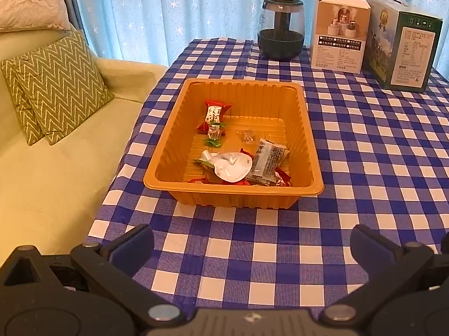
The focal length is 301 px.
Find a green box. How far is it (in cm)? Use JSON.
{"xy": [401, 39], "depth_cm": 59.4}
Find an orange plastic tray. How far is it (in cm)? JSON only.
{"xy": [164, 176], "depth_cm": 37.8}
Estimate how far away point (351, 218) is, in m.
0.391
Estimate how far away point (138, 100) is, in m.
1.245
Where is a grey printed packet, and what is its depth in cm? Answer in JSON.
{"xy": [268, 158], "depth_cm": 44.4}
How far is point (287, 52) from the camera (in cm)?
76.3
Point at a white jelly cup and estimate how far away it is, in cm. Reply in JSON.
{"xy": [231, 165], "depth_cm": 40.4}
